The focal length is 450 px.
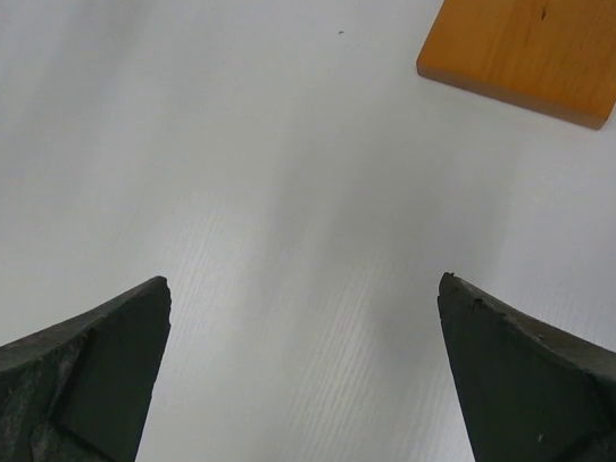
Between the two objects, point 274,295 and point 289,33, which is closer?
point 274,295

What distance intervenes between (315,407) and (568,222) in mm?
198

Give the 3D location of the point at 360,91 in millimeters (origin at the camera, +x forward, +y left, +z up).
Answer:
(320, -38, 101)

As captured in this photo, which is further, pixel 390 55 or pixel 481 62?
pixel 390 55

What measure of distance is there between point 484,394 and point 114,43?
0.424 m

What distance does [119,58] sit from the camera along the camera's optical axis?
1.309 ft

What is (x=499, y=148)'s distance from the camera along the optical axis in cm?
28.4

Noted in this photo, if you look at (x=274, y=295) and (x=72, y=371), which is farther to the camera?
(x=274, y=295)

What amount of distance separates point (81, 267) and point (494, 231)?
32.4 cm

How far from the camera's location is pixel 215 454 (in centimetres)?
31.2

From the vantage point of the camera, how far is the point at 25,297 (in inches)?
15.33

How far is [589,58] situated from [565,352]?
243 millimetres

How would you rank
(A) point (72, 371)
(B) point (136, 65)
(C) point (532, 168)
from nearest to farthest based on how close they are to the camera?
(A) point (72, 371) → (C) point (532, 168) → (B) point (136, 65)

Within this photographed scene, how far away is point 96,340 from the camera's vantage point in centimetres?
9.8

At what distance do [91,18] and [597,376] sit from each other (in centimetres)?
48.3

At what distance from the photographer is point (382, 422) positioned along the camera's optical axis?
0.280m

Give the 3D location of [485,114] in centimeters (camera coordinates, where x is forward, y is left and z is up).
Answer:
(29.0, -11.7, 7.7)

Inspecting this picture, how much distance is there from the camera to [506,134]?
0.284 m

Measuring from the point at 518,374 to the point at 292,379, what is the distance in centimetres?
22.9

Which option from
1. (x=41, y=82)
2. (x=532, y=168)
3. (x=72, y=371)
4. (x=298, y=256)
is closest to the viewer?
(x=72, y=371)

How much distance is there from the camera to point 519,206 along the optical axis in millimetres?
274

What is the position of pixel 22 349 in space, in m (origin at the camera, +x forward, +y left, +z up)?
(0.088, 0.056, -0.023)

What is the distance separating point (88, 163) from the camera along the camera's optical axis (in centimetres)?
39.1
